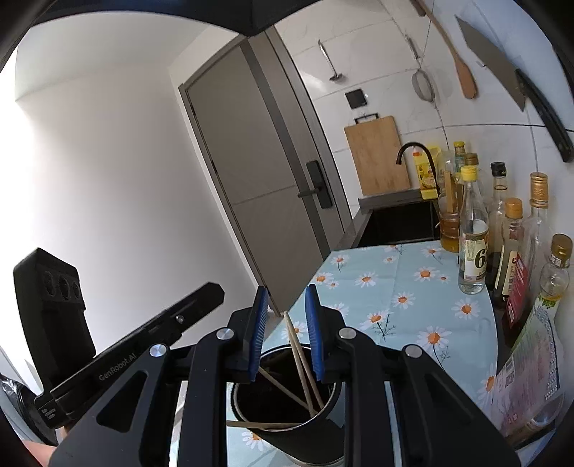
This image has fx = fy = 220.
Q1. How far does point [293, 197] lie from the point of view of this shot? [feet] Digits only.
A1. 4.4

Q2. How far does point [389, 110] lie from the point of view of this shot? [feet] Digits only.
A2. 2.7

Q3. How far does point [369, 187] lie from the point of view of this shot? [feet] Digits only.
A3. 3.4

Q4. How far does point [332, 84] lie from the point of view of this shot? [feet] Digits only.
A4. 2.9

